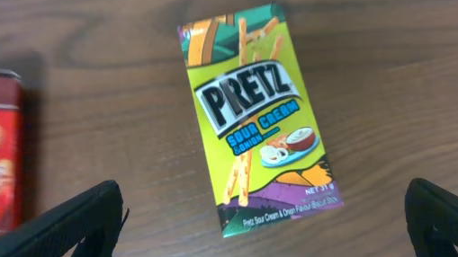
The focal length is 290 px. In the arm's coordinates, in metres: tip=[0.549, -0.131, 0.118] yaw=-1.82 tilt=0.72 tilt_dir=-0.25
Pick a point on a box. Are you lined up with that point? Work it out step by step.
Box: at (274, 184)
Going straight down, the gripper lands at: (258, 193)
Gap right in the picture ≈ 0.010 m
Gap up in the picture ≈ 0.006 m
Picture right, in the arm's axes = (cos(yaw), sin(yaw)) = (cos(-1.82), sin(-1.82)) = (-0.247, -0.969)
Picture up, in the arm's axes = (-sin(yaw), cos(yaw)) = (0.969, -0.247)
Move = gap right × picture right + gap up × picture up = 0.010 × (-0.247, -0.969) + 0.006 × (0.969, -0.247) = (0.003, -0.011) m
New position = tip + move = (0.549, -0.131) + (0.003, -0.011) = (0.552, -0.142) m
Distance to move = √(0.003² + (-0.011)²) = 0.011 m
Lined up (within 0.02 m)? 0.011 < 0.02, so yes
